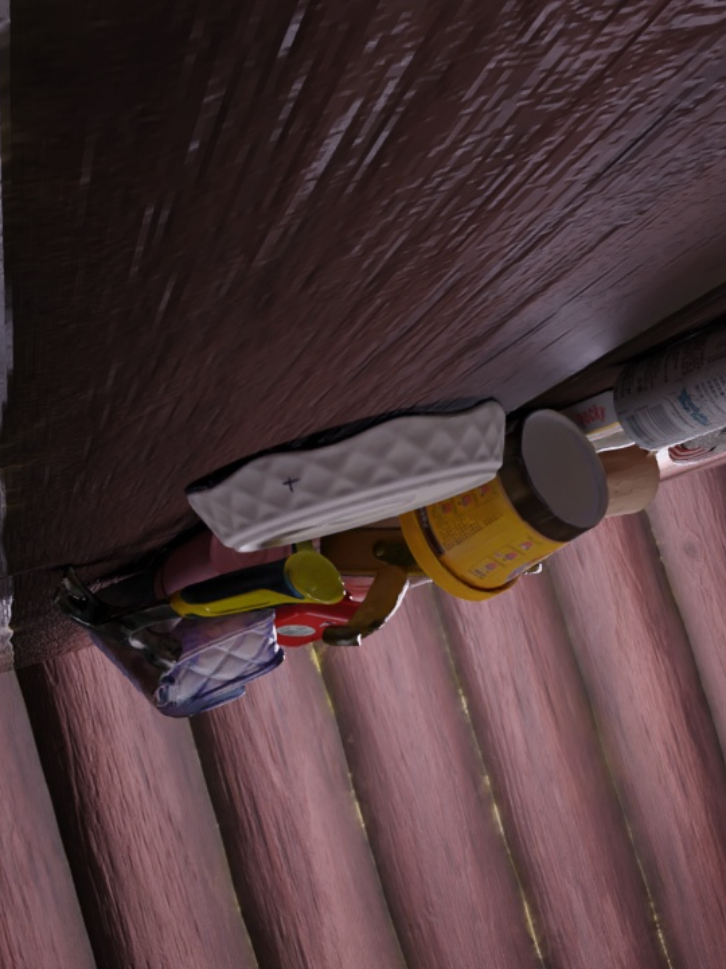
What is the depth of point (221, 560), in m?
0.979
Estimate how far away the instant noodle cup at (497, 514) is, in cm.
89.1
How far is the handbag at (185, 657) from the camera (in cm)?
114.8
